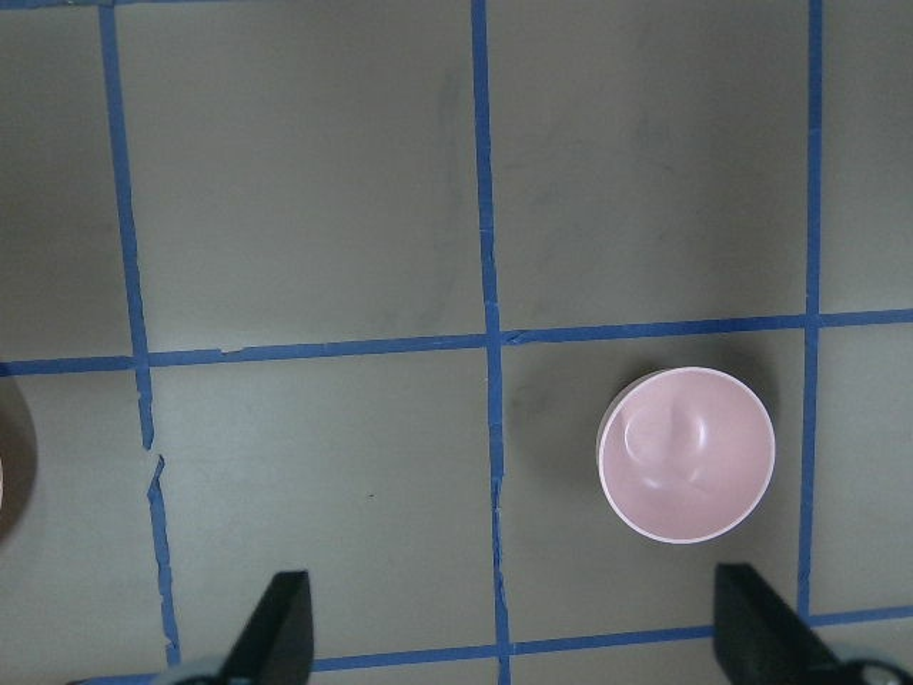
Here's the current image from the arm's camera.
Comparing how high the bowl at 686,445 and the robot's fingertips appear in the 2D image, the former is higher.
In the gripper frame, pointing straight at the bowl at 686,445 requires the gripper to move down.
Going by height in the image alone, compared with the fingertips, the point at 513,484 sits higher.
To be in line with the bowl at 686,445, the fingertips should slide 15 cm right.
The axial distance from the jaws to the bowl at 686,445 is 32 cm.
